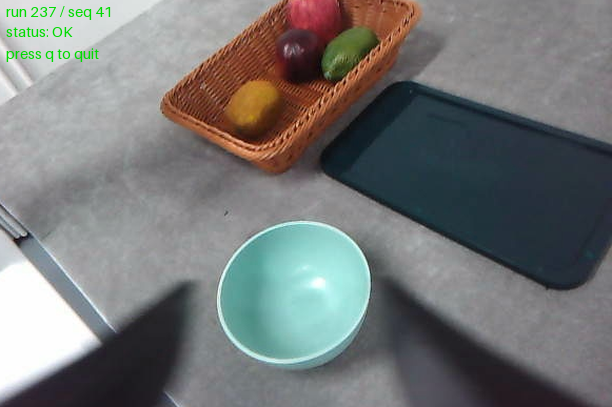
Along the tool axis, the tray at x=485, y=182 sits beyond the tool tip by 31 centimeters.
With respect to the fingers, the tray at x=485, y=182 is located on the right.
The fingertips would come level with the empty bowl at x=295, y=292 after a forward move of 25 centimeters.
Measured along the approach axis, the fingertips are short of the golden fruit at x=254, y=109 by 40 centimeters.
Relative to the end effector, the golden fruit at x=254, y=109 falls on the left.
